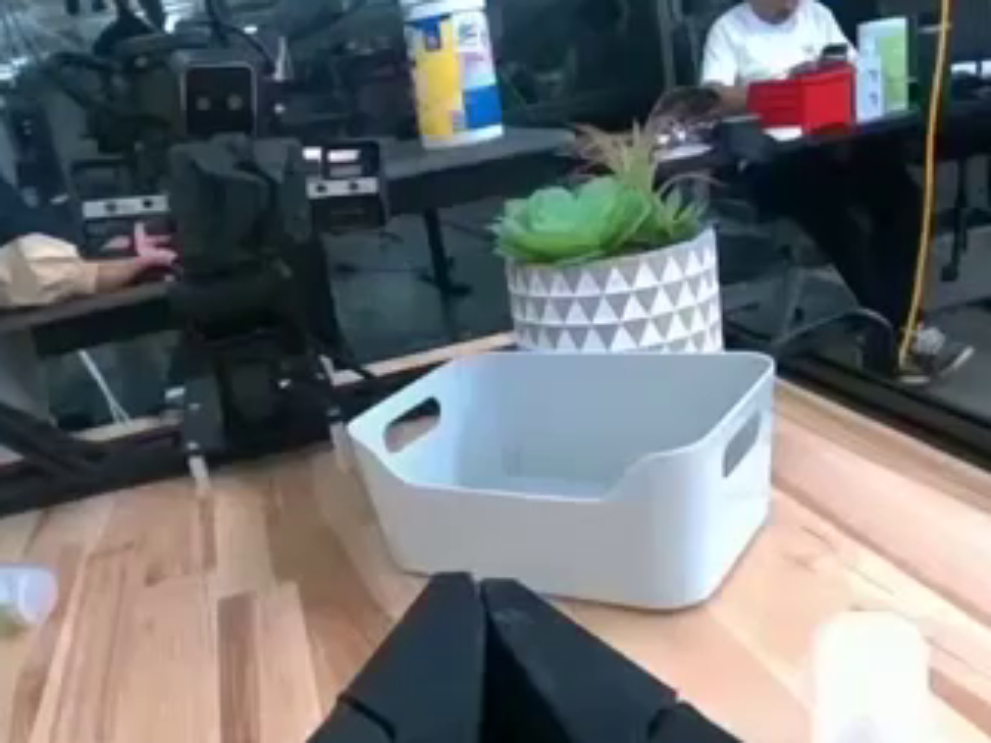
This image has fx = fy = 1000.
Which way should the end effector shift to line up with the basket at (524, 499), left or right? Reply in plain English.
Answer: To center on the basket at (524, 499), the arm must translate right.
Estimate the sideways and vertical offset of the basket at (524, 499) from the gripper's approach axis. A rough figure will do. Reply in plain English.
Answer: The alignment correction needed for the basket at (524, 499) in the end effector's frame is 5 cm to the right and 13 cm down.
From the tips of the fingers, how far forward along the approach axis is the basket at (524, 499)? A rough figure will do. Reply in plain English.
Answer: The forward offset of the basket at (524, 499) from the gripper's fingertips along the approach axis is 32 cm.
